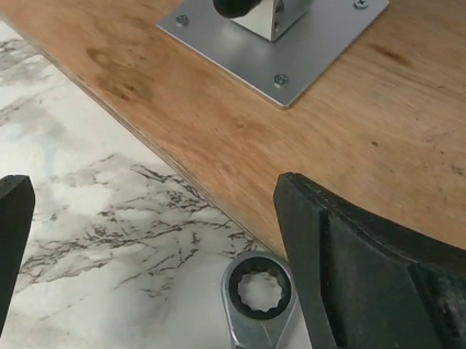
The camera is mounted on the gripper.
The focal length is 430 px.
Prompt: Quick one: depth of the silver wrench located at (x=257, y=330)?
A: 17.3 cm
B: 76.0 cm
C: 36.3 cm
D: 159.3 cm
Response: A

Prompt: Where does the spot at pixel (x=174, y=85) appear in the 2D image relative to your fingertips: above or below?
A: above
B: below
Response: A

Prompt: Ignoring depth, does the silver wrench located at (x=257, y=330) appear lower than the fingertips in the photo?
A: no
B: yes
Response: B

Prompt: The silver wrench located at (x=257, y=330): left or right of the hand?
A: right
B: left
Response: A

